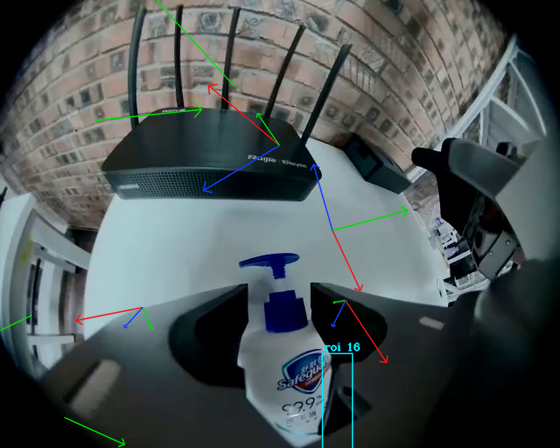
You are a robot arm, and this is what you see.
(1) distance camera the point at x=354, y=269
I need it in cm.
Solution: 15.3 cm
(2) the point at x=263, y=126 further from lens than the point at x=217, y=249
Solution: Yes
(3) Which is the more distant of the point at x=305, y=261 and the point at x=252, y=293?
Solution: The point at x=305, y=261
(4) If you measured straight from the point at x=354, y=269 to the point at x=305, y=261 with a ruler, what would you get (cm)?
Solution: 7.4 cm
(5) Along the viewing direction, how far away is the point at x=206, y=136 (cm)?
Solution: 12.0 cm
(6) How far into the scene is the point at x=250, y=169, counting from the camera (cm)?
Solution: 11.6 cm
